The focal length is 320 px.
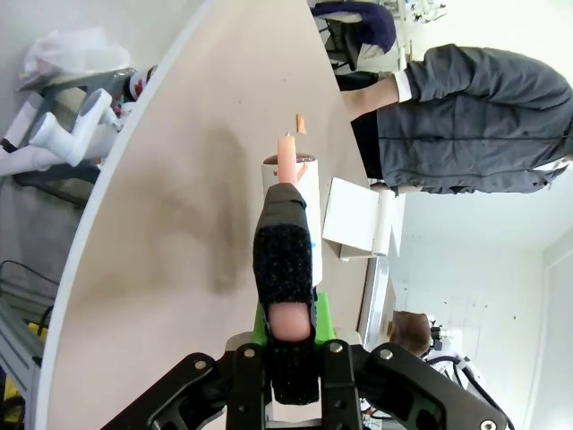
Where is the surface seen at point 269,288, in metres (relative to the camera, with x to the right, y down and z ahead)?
(-0.007, 0.018, 0.102)

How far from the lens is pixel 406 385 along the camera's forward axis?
0.086 m

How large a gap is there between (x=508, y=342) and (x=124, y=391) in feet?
13.697

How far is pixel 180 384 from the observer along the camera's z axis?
8.6 cm

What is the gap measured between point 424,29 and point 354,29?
59.6 cm

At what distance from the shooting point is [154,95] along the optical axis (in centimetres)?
17.1

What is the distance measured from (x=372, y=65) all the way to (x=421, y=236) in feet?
8.021

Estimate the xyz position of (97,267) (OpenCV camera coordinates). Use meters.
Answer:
(-0.104, 0.019, 0.150)

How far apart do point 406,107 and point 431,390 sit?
73.8 centimetres

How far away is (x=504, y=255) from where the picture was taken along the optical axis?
11.380 ft

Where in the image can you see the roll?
(311, 225)

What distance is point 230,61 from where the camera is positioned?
0.234m

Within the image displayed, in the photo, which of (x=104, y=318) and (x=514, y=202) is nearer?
(x=104, y=318)

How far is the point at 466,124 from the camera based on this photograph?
65.6cm

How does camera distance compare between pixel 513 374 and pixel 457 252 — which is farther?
pixel 457 252

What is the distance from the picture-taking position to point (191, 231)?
0.219m

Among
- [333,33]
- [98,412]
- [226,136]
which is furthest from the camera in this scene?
[333,33]

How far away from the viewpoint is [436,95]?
63.0 cm
